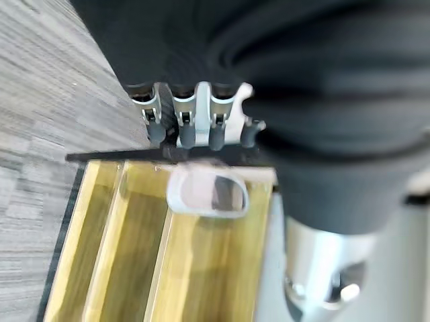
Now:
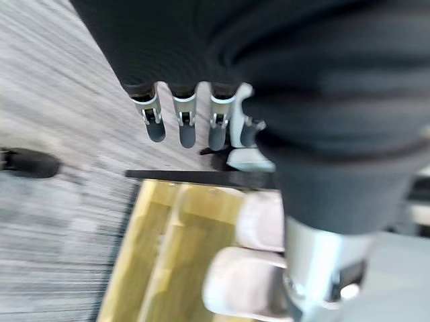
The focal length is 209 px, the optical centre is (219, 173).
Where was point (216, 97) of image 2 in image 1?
on the gripper
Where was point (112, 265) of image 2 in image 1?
[58, 251]
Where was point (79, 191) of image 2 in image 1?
[14, 176]
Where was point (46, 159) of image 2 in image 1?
out of view
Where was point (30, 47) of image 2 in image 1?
out of view
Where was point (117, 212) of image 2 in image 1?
[59, 197]
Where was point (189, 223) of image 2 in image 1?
[133, 201]
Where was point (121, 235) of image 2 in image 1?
[66, 221]
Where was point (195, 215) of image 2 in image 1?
[140, 193]
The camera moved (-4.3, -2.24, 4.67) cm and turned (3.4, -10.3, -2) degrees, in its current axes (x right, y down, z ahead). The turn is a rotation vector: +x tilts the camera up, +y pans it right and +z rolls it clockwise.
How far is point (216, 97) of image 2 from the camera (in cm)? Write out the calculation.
In image 1: it moves with the camera, so can't triangulate
Depth by eye ≈ 13.9 cm
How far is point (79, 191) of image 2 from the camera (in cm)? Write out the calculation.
In image 1: (14, 176)
Lens distortion: small
With the camera's turn undone = (14, 176) rotated by (-3.4, 10.3, 2) degrees = (77, 182)
Shift in y = 182 - 191 = -9 px, too small to triangulate
Depth by eye ≈ 56.9 cm
